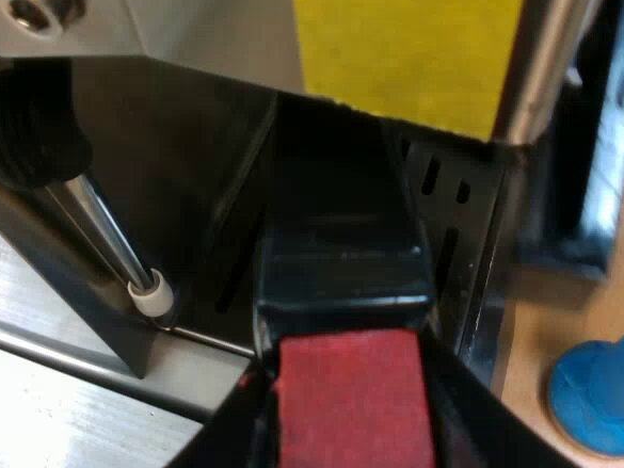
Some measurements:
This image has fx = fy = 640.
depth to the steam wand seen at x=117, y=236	193 millimeters
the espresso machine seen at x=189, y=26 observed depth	87 millimeters
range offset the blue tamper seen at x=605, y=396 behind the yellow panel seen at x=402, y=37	185 millimeters
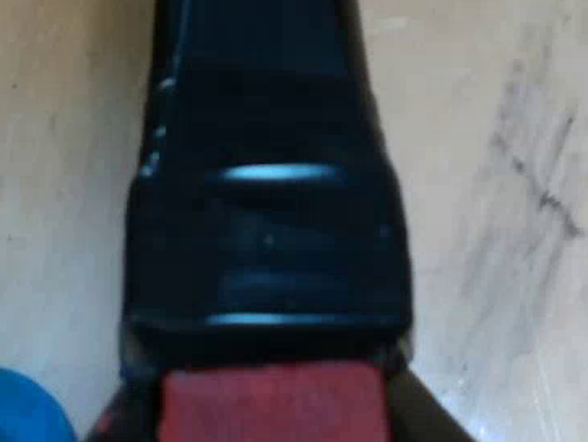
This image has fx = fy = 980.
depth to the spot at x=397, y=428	98 millimeters
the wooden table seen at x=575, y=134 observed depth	252 millimeters
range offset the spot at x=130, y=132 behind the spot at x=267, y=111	152 millimeters
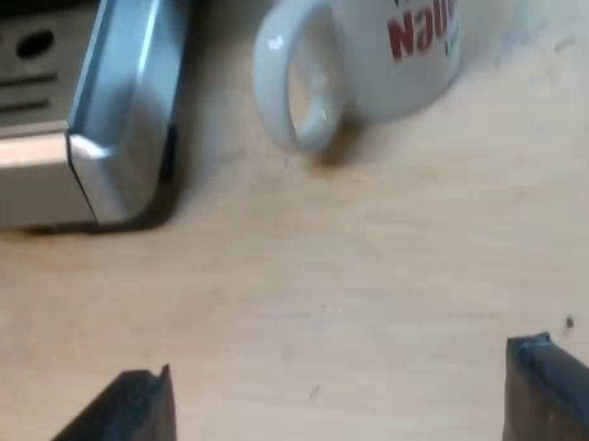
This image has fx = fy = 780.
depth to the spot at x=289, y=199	350 millimeters
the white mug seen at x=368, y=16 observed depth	309 millimeters
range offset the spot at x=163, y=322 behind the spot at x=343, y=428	46 millimeters
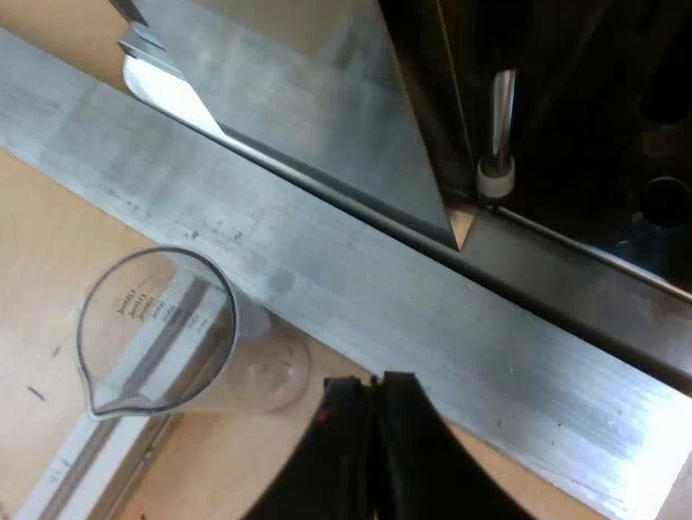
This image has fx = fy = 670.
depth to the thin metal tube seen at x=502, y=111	183 millimeters
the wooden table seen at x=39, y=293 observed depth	348 millimeters
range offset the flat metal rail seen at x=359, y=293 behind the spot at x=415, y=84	94 millimeters
